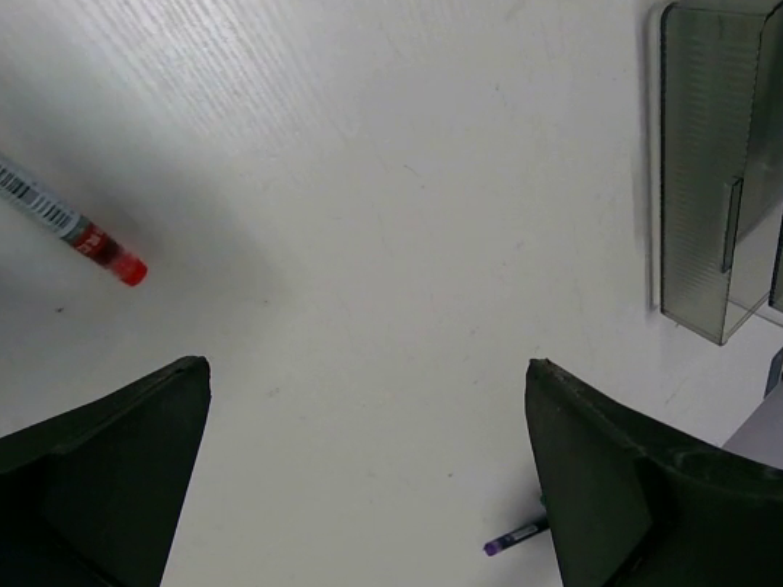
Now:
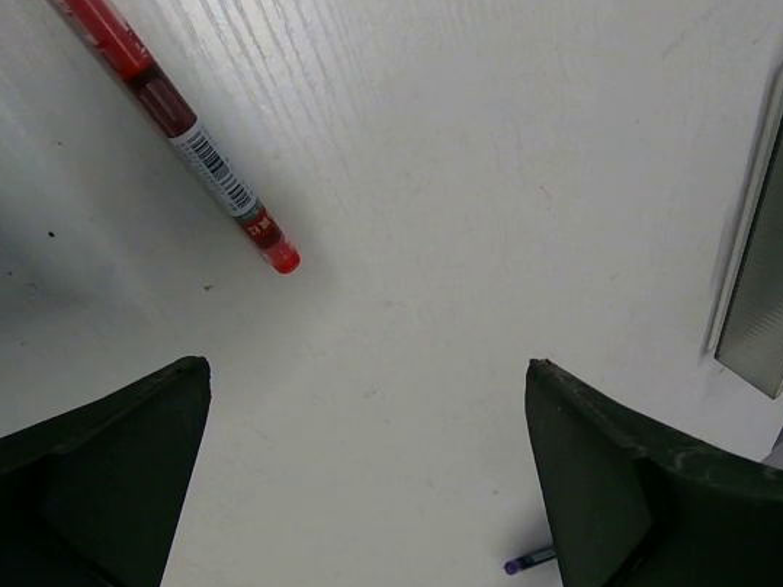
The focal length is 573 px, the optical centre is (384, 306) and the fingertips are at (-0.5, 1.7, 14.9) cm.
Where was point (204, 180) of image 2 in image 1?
[17, 204]
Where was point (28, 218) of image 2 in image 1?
out of view
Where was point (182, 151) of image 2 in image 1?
out of view
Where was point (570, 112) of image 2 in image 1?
[415, 89]
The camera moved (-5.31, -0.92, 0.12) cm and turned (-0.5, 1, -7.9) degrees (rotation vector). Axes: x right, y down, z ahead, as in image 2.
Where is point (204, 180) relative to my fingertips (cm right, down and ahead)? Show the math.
Same point in image 1: (17, 204)
Lens distortion: small
Corrected for the turn = (17, 204) rotated by (0.5, -1, 7.9) degrees = (20, 147)
Shift in x = 20 − 204 = -184 px
Pixels from centre = 20 − 384 = -364 px
Depth = (focal length × move right − pixels from centre × move ahead) ÷ shift = (573 × (-5.31) − (-364) × 0.12) ÷ (-184) = (-3042.63 − (-43.68)) ÷ (-184) = -2998.95 ÷ (-184) = 16.3 cm
Right of the camera = (x − centre x) × depth ÷ focal length = (204 − 384) × 16.3 ÷ 573 = -5.1 cm
Down from the camera = (y − centre y) × depth ÷ focal length = (180 − 306) × 16.3 ÷ 573 = -3.6 cm
Offset = (right, down, depth) − fingertips = (-5.1, -3.6, 16.3) − (-0.5, 1.7, 14.9) = (-4.6, -5.3, 1.4) cm
Would the fingertips close on that exact spot? no
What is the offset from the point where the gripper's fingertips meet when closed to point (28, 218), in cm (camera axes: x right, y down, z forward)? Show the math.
Same point in image 1: out of view, so can't triangulate
Estimated depth ≈ 14.6 cm
Right of the camera = (x − centre x) × depth ÷ focal length = (28 − 384) × 14.6 ÷ 573 = -9.1 cm
Down from the camera = (y − centre y) × depth ÷ focal length = (218 − 306) × 14.6 ÷ 573 = -2.2 cm
Offset = (right, down, depth) − fingertips = (-9.1, -2.2, 14.6) − (-0.5, 1.7, 14.9) = (-8.6, -3.9, -0.3) cm
Would the fingertips close on that exact spot? no
